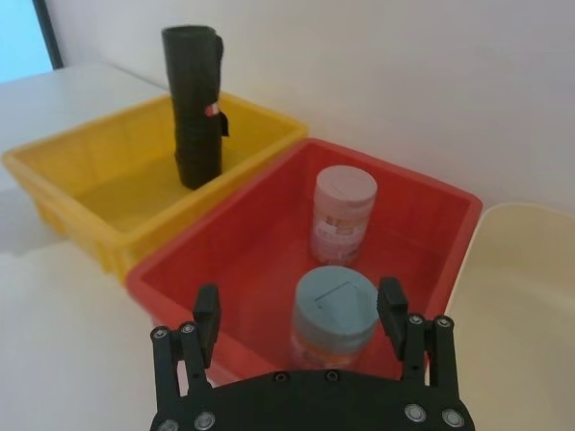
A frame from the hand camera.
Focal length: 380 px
### Give me the depth of the garbage bag at column 192, row 106. Tell me briefly.
Close to 13.7 in.

### When you look at this picture and think about how far things are from the camera, which would you say is nearer, the spot at column 384, row 220 or the spot at column 180, row 414? Answer in a sentence.
The spot at column 180, row 414 is the nearer one.

### Is the spot at column 538, row 358 set back farther from the camera than the spot at column 349, row 378?
yes

### Report the depth value at the spot at column 242, row 229. Tell me briefly.
Approximately 12.7 in.

### Please compute the straight-line distance between the spot at column 242, row 229 and the garbage bag at column 192, row 106. Tell me briefly.
About 5.0 in apart.

### Is the spot at column 531, row 82 less than 7 in away from where the picture was taken?
no

### Work out how far the spot at column 565, row 18 is from the camera's viewpoint. Answer in a sentence.
That's 11.3 in.

